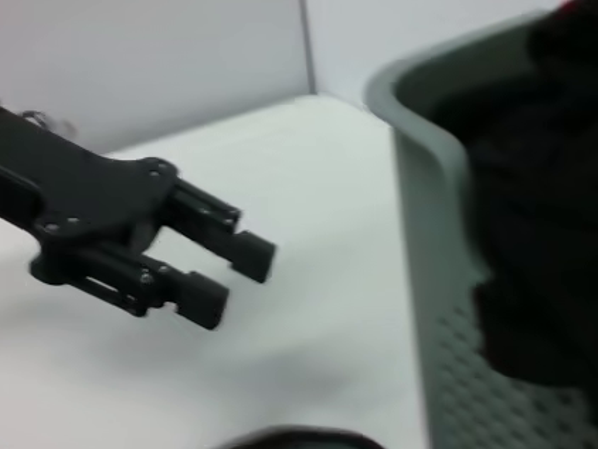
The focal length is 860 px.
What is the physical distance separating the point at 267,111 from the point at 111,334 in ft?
1.331

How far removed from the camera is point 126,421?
1.644 ft

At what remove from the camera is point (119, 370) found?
1.792ft

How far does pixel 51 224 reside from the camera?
359mm

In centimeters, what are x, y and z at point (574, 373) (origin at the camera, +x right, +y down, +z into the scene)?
(6.9, 3.7, 21.4)

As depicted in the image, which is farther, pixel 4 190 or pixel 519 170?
pixel 4 190

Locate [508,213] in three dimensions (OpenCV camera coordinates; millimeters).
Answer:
(56, -3, 231)

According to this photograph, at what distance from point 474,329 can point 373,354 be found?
9.30 inches

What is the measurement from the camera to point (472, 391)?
31.0cm

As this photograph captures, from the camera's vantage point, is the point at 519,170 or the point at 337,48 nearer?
the point at 519,170

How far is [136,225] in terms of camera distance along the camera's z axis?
1.250 ft

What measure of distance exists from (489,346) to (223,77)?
2.251 feet

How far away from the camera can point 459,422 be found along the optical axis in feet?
1.079

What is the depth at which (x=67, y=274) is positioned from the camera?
1.214 ft

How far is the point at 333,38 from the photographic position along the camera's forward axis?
2.828 feet

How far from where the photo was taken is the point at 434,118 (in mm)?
333

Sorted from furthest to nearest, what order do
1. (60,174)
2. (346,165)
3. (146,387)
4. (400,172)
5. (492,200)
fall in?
(346,165) > (146,387) > (60,174) > (400,172) > (492,200)

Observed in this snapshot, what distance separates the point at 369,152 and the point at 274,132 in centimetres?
11.8

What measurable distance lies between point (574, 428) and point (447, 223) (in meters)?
0.074

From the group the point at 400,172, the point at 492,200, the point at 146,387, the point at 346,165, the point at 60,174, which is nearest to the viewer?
the point at 492,200

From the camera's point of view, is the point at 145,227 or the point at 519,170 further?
the point at 145,227

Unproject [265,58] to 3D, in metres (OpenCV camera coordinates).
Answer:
(-0.034, -0.172, 0.900)
